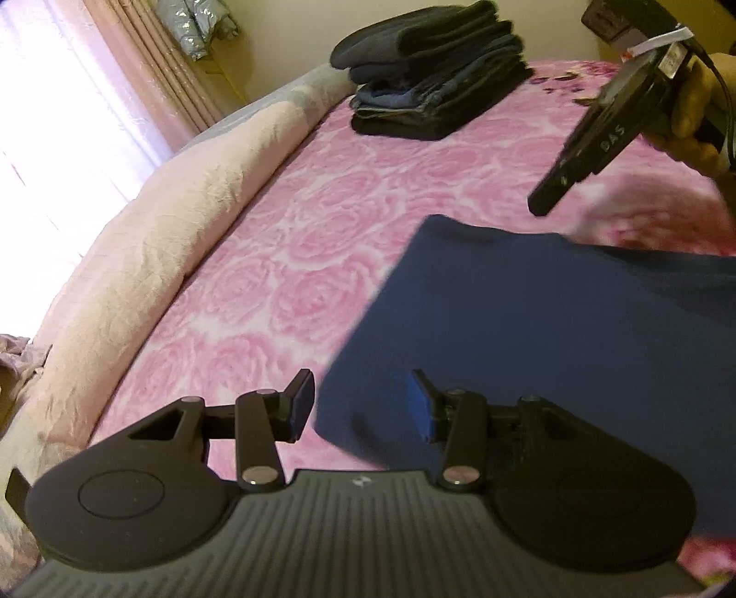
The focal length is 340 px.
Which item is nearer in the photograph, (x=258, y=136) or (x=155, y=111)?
(x=258, y=136)

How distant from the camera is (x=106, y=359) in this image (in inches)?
15.87

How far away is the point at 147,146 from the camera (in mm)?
1366

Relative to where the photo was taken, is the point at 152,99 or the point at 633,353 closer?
the point at 633,353

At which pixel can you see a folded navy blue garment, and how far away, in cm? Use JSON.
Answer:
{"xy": [543, 331], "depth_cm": 21.2}

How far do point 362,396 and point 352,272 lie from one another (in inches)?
6.63

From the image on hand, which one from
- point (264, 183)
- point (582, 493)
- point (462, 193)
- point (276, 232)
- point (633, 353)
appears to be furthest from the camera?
point (264, 183)

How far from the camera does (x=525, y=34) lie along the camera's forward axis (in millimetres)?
1092

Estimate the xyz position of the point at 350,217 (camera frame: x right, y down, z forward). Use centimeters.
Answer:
(-2.0, -10.5, 44.6)

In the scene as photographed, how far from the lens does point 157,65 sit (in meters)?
1.202

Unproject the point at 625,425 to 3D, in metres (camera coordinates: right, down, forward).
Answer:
(0.152, 0.075, 0.146)

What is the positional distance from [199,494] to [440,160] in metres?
0.488

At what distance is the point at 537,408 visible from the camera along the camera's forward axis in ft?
0.271

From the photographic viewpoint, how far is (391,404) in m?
0.222

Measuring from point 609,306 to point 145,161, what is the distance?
1.888 m

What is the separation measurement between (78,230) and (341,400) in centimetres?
162.0

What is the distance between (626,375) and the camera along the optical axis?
165 mm

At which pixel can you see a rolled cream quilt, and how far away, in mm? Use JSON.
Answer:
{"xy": [161, 230], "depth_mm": 508}

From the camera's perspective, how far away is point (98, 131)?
1098 millimetres

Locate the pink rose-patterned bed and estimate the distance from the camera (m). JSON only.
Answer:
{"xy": [299, 230], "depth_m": 0.483}
